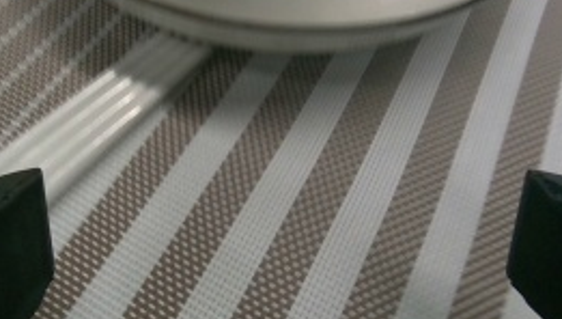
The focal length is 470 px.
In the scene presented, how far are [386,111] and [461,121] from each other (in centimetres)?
2.3

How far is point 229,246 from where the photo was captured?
4.67 inches

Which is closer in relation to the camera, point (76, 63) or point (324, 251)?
point (324, 251)

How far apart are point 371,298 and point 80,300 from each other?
2.76 inches

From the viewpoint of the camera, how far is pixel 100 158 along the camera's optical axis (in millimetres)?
126

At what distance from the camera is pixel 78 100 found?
0.129 m

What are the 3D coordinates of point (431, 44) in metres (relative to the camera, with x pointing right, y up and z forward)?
(0.050, 0.038, 0.161)

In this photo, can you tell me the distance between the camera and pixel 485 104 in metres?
0.150

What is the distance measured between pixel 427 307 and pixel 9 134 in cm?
12.1

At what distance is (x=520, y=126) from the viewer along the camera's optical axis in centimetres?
14.8

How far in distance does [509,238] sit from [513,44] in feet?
0.235

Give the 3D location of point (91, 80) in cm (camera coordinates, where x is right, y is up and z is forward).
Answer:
(-5.8, 2.4, 13.9)

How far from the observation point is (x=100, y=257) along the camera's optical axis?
4.46 inches

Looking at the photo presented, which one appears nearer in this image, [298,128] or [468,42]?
[298,128]

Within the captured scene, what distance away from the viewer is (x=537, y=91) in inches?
6.11

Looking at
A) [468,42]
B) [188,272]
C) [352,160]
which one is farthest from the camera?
[468,42]

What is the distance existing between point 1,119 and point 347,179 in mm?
101

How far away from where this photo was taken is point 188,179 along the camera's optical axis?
12.6 centimetres

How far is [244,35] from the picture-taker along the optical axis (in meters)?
0.118

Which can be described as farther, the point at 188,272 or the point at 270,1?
the point at 270,1

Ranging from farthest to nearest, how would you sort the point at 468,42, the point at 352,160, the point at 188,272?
1. the point at 468,42
2. the point at 352,160
3. the point at 188,272

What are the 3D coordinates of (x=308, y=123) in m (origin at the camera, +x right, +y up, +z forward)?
(0.008, 0.011, 0.140)
